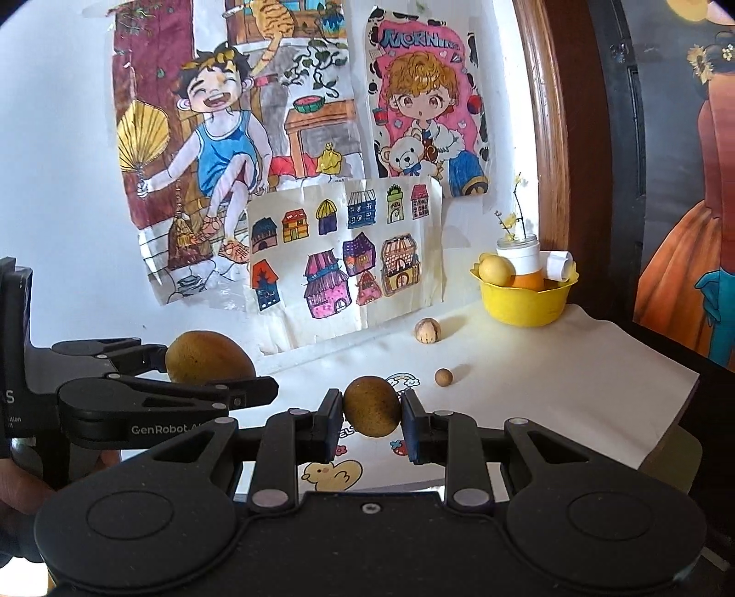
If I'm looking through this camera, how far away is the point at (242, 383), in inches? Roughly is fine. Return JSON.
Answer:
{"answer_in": 8}
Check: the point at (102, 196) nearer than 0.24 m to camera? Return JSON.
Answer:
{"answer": false}
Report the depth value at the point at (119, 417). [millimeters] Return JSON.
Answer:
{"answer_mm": 114}
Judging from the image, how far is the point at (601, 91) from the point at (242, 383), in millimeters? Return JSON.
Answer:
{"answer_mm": 889}
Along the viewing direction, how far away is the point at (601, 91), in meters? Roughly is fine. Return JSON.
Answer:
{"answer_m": 0.53}
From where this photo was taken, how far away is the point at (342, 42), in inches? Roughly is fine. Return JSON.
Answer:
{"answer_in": 17}
